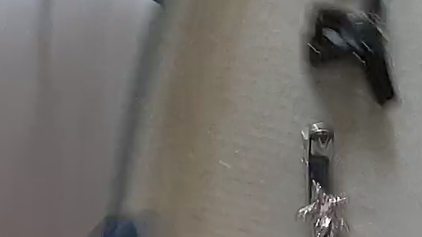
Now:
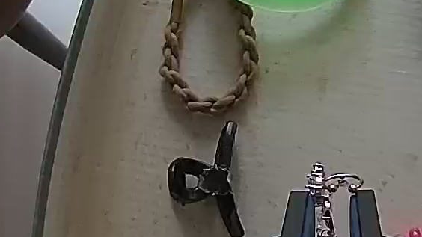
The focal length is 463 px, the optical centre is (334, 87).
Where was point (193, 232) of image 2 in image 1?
[329, 104]
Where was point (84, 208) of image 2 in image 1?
[196, 76]
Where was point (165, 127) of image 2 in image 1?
out of view
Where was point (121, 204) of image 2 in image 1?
[242, 73]
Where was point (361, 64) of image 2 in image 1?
out of view
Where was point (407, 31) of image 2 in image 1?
out of view
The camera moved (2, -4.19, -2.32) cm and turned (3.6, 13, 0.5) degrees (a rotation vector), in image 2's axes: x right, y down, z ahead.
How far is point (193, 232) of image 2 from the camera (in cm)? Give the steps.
Match in image 1: (329, 104)
Lens distortion: too large to triangulate
Estimated depth ~ 16.9 cm
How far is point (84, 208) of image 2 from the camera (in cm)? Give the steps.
Match in image 1: (196, 76)
Lens distortion: too large to triangulate
Estimated depth ~ 16.0 cm
